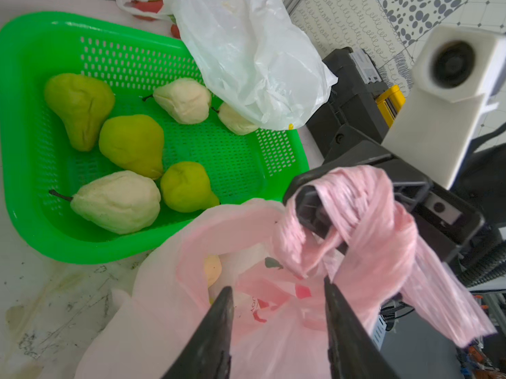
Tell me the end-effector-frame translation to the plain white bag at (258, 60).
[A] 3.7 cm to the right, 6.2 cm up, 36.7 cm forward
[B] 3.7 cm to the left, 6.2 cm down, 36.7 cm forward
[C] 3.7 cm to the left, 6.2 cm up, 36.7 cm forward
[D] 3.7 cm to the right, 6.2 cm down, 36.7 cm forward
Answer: C
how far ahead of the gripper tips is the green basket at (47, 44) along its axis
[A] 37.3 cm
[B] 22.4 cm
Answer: B
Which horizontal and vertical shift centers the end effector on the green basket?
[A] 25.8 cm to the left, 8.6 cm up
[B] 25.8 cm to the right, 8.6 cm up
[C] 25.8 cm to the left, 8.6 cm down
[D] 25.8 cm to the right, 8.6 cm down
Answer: A
